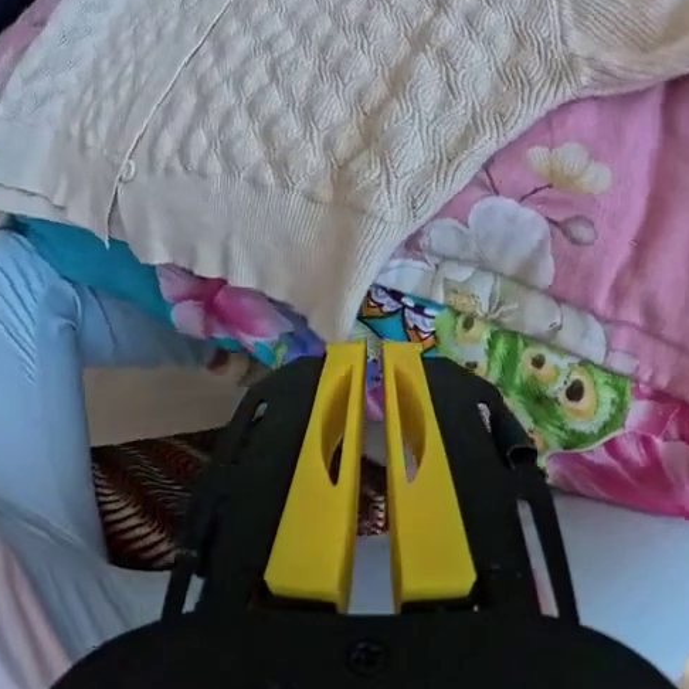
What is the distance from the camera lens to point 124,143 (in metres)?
0.34

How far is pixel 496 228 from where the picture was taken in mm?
238

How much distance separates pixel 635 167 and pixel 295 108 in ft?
0.81

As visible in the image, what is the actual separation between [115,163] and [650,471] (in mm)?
528

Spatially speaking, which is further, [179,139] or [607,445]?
[179,139]

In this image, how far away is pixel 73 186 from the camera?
37.7 centimetres

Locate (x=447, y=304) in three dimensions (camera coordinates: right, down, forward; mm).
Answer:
(68, -27, 259)

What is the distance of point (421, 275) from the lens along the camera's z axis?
0.26 meters

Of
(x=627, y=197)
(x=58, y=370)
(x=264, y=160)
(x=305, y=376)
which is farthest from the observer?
(x=58, y=370)

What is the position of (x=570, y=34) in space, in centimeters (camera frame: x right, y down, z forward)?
(15.7, -22.2, 20.6)

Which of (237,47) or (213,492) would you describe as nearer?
(213,492)

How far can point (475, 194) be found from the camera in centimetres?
23.9

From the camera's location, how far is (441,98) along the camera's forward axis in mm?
239

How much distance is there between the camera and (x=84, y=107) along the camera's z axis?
0.37 meters

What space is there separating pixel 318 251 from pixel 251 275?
0.210 feet

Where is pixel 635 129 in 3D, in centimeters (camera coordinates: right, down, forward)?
(19.1, -14.4, 19.9)

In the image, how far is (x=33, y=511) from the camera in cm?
36.3

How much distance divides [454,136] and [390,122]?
46 millimetres

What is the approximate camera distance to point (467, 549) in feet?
0.20

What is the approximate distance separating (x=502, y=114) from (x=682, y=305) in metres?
0.17

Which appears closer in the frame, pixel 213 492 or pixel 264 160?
pixel 213 492

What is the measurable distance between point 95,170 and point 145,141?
7.9cm

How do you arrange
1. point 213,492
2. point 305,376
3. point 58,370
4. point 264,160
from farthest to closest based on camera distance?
point 58,370
point 264,160
point 305,376
point 213,492
